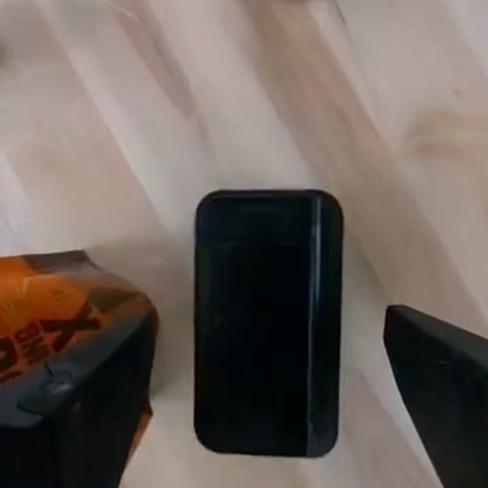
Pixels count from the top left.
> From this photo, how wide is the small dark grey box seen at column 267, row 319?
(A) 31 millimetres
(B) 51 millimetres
A
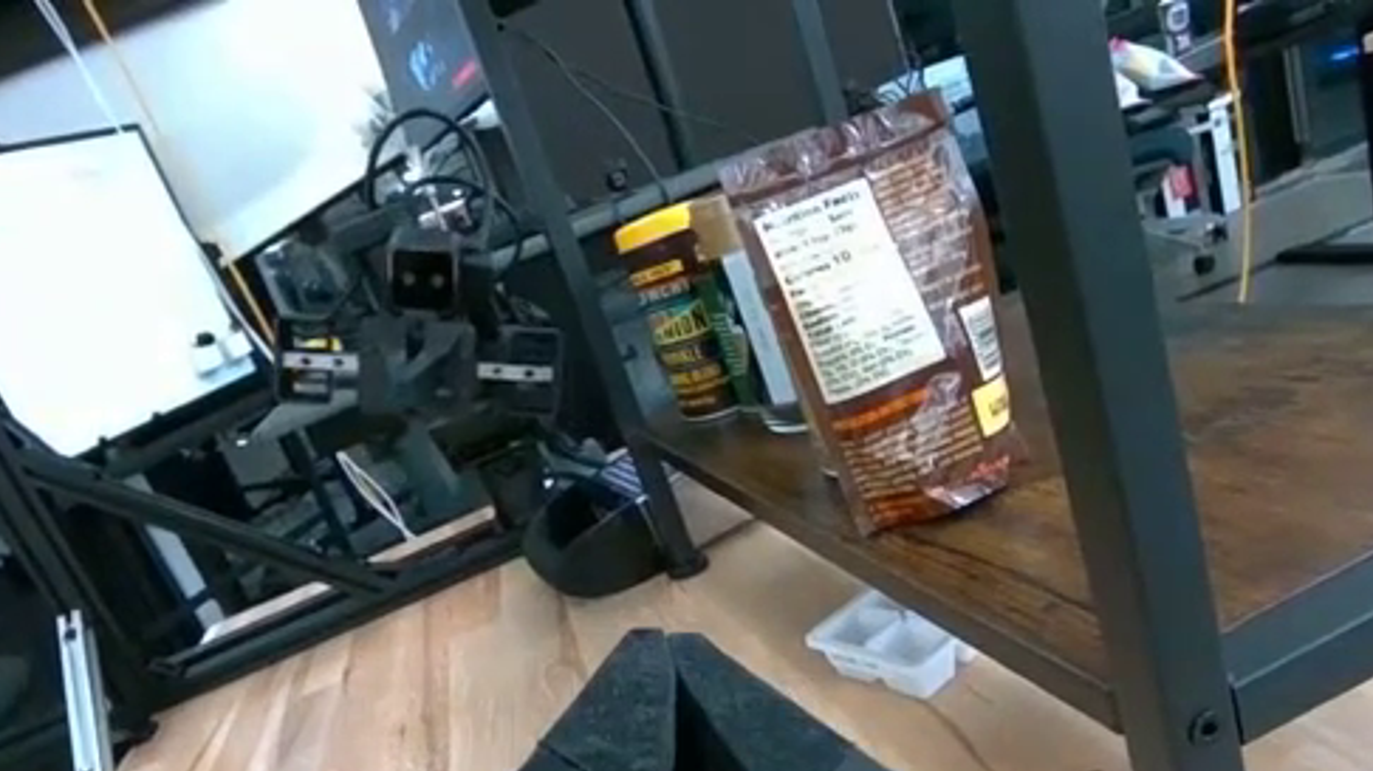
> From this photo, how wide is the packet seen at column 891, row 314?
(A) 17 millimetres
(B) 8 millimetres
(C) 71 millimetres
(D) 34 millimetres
C
